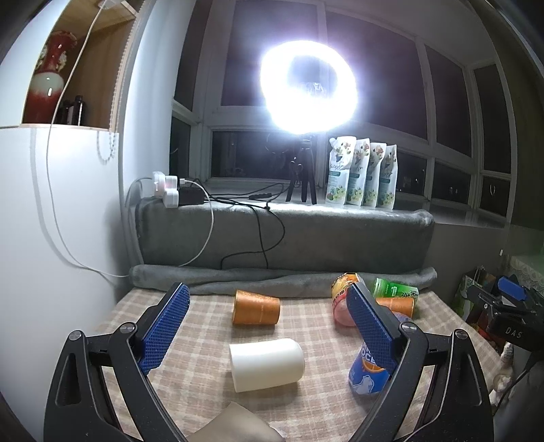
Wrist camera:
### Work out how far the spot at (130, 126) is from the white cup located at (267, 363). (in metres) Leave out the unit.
0.618

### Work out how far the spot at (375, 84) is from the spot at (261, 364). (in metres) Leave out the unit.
1.591

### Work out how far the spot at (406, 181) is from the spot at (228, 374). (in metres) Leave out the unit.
1.547

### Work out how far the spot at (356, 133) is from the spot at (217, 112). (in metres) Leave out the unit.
0.851

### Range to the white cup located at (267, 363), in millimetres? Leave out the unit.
224

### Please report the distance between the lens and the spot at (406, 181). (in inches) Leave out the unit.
48.9

